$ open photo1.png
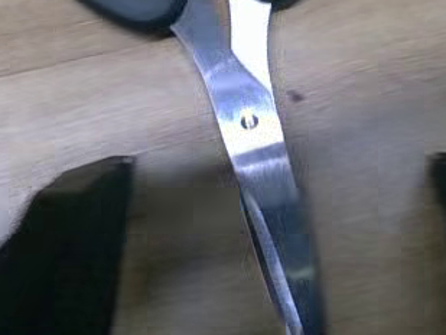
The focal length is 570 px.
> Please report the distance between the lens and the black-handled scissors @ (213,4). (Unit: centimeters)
10.6
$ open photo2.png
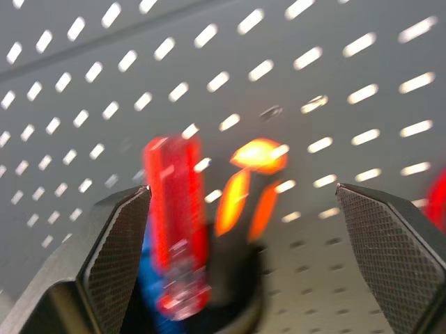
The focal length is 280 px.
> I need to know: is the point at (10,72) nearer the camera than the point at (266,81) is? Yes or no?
No
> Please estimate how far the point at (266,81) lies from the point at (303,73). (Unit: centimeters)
1.9
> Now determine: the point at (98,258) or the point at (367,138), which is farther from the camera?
point at (367,138)
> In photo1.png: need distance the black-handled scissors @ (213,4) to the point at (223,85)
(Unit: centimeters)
1.6
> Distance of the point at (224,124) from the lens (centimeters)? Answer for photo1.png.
10.5
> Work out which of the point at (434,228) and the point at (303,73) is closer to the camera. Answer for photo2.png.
point at (434,228)
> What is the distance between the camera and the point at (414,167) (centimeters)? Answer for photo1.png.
10.7
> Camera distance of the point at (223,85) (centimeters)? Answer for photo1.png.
10.6
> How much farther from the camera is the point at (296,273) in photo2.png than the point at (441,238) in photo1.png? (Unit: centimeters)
8.8
